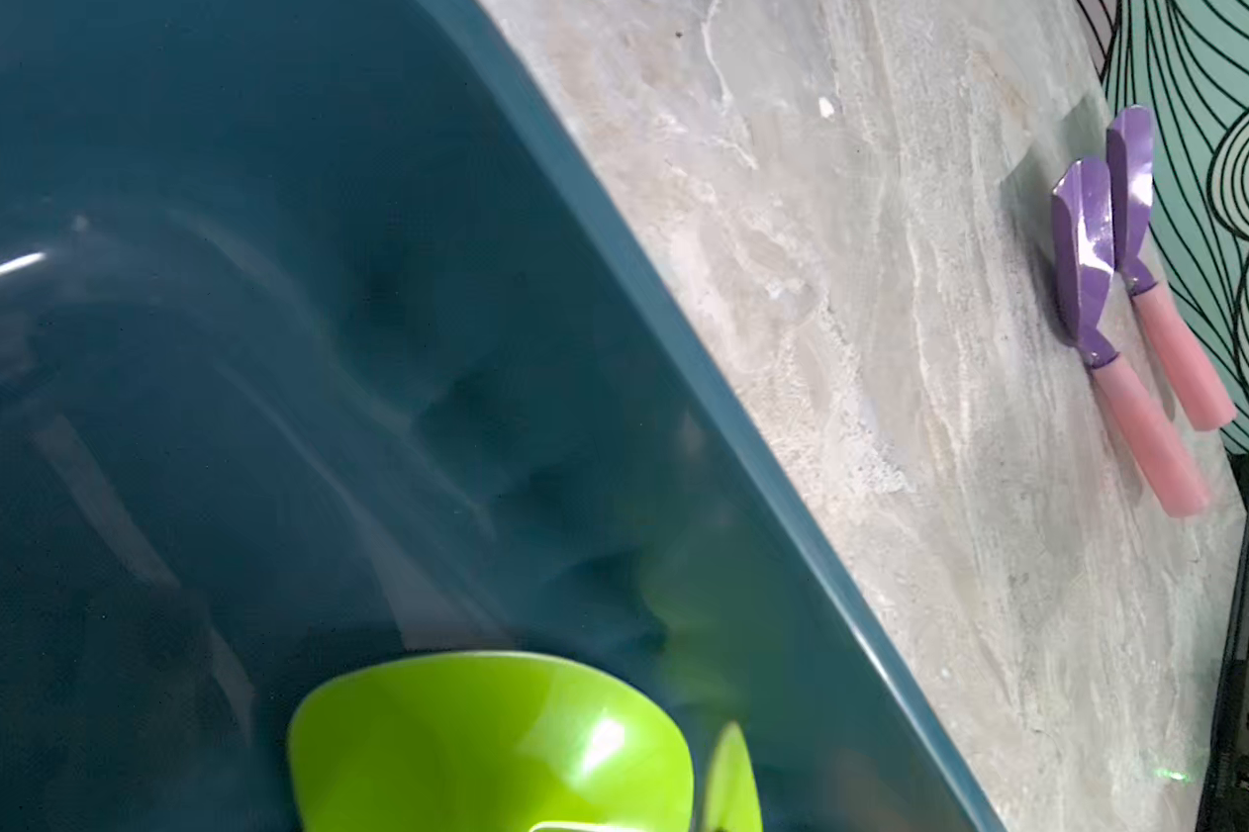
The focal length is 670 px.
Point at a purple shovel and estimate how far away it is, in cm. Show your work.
Pixel: (1080, 199)
Edges: (1064, 175), (1171, 515)
Size in the image = sqrt((1171 - 1064)^2 + (515 - 175)^2) = 356 px
True size: about 19.5 cm
Distance from the camera = focal length * true size / size in the image = 670 * 19.5 / 356 = 36.7 cm
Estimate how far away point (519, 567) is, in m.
0.141
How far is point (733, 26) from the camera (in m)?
0.218
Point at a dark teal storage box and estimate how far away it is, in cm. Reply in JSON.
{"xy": [229, 384], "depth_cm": 11.5}
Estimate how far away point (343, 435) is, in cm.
12.6
